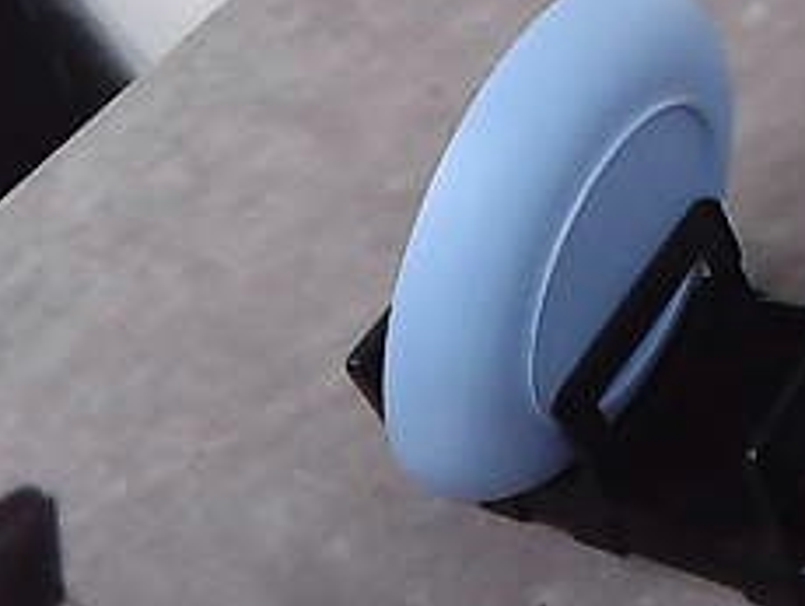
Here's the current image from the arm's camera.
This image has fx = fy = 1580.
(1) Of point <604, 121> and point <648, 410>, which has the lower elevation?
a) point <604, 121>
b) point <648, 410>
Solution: b
